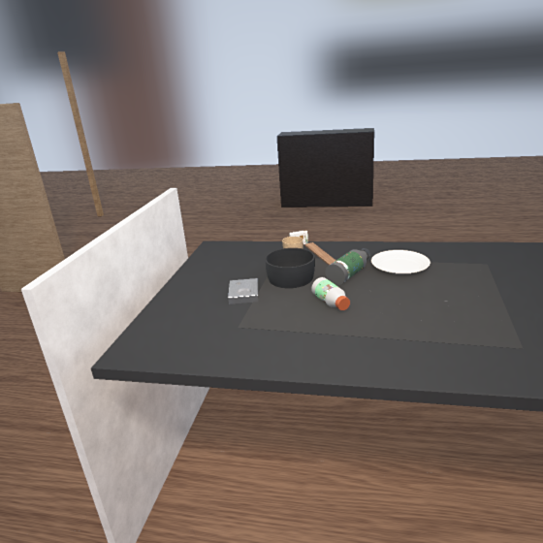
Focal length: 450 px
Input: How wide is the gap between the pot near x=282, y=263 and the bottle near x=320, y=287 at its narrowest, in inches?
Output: 2 inches.
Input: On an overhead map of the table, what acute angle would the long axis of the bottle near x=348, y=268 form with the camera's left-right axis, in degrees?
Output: 51°.
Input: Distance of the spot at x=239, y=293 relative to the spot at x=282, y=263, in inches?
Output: 7 inches.
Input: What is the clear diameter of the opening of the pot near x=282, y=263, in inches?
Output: 5 inches.
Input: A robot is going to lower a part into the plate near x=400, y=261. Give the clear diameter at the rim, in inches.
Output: 6 inches.
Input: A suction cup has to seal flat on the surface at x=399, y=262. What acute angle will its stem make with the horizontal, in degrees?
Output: 88°.
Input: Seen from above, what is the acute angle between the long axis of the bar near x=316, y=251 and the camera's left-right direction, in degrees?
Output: 70°.
